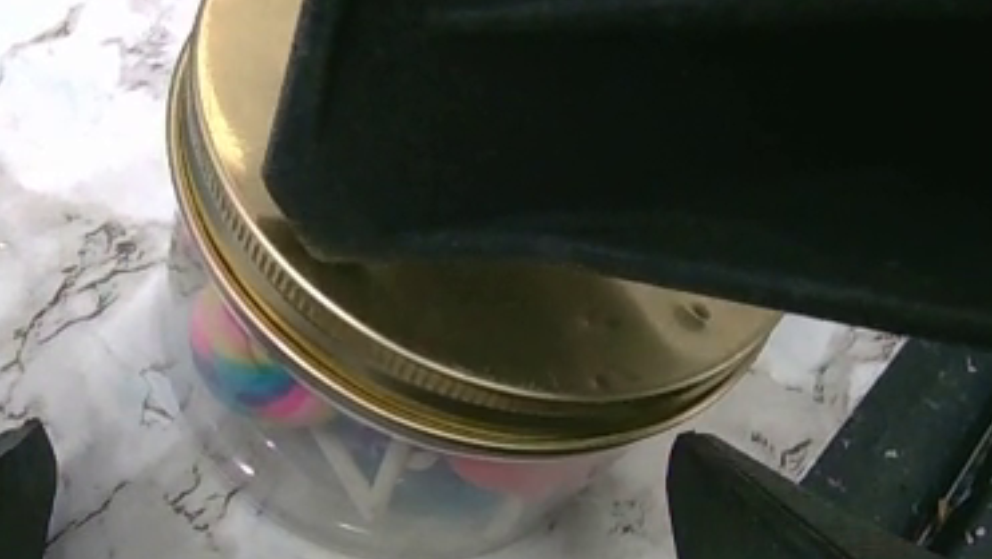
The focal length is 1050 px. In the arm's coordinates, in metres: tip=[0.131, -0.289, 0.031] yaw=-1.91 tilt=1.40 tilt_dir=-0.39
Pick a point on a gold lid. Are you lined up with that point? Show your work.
Gold lid: pixel (493, 357)
Where the gripper would land, going straight down: (357, 456)
Gap right in the image ≈ 0.006 m
Gap up in the image ≈ -0.005 m (measured in the arm's xy plane; from this camera angle, the point appears above the landing spot)
Image right, in the arm's axes = (cos(yaw), sin(yaw)) = (cos(-1.91), sin(-1.91)) = (-0.333, -0.943)
Image up, in the arm's axes = (-sin(yaw), cos(yaw)) = (0.943, -0.333)
Move = gap right · image right + gap up · image up = 0.006 · (-0.333, -0.943) + (-0.005) · (0.943, -0.333) = (-0.007, -0.004) m
New position = tip + move = (0.131, -0.289) + (-0.007, -0.004) = (0.124, -0.293) m
Length of the move = √((-0.007)² + (-0.004)²) = 0.008 m
Lined up (within 0.02 m)? 0.008 < 0.02, so yes
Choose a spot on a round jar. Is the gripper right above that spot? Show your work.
Round jar: pixel (410, 410)
Where the gripper would land, going straight down: (357, 456)
Gap right in the image ≈ -0.001 m
Gap up in the image ≈ -0.009 m (measured in the arm's xy plane; from this camera angle, the point appears above the landing spot)
Image right, in the arm's axes = (cos(yaw), sin(yaw)) = (cos(-1.91), sin(-1.91)) = (-0.333, -0.943)
Image up, in the arm's axes = (-sin(yaw), cos(yaw)) = (0.943, -0.333)
Move = gap right · image right + gap up · image up = -0.001 · (-0.333, -0.943) + (-0.009) · (0.943, -0.333) = (-0.008, 0.004) m
New position = tip + move = (0.131, -0.289) + (-0.008, 0.004) = (0.123, -0.285) m
Length of the move = √((-0.008)² + 0.004²) = 0.009 m
Lined up (within 0.02 m)? 0.009 < 0.02, so yes
